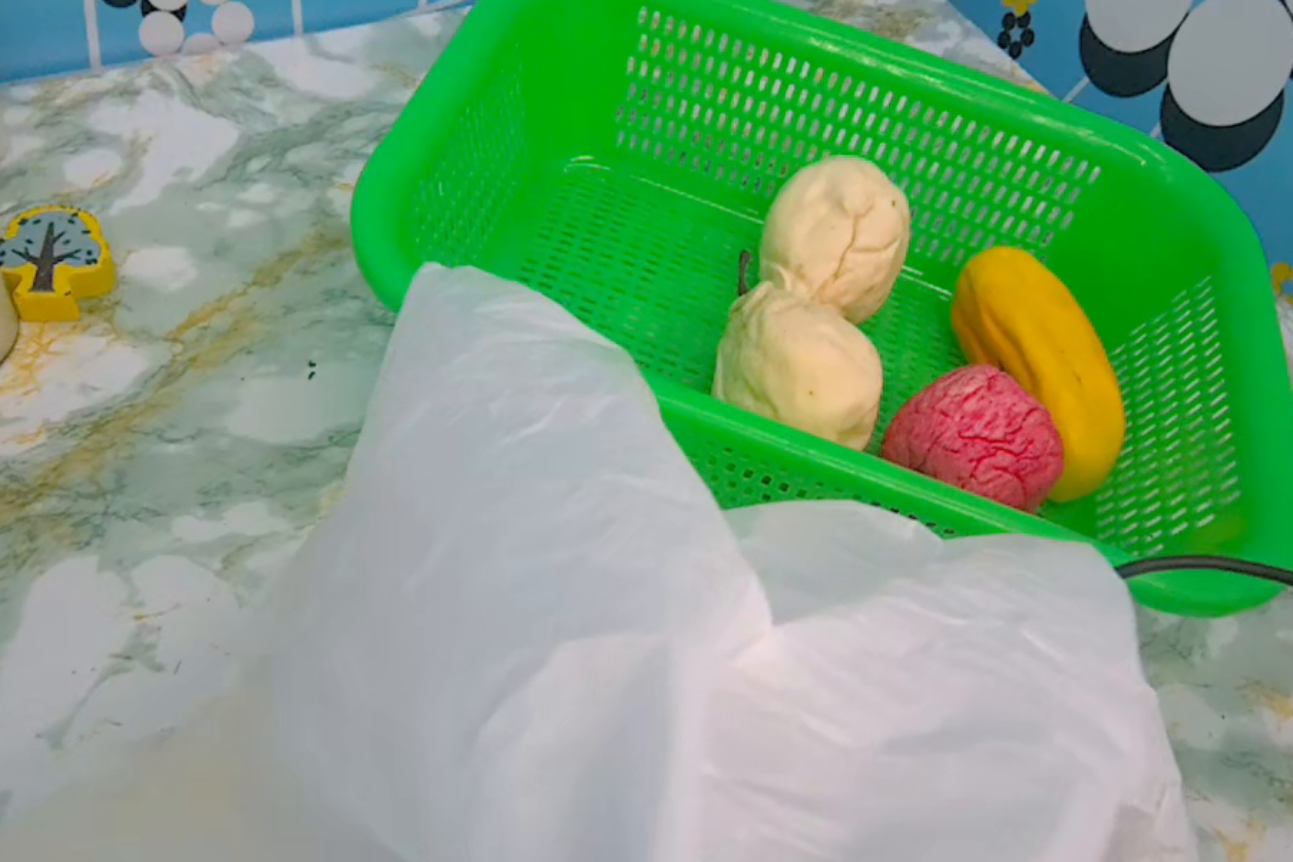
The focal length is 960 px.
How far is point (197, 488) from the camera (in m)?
0.40
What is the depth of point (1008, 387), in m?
0.41
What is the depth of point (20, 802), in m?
0.32
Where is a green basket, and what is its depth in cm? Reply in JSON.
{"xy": [598, 141], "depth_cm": 53.6}
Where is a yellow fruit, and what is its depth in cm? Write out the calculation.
Pixel: (1028, 332)
Opposite edges: (981, 254), (1107, 476)
Size in pixels = sqrt((1107 - 981)^2 + (476 - 254)^2) = 255 px
Actual size: about 12.1 cm
Depth = focal length * actual size / size in pixels = 960 * 12.1 / 255 = 45.6 cm
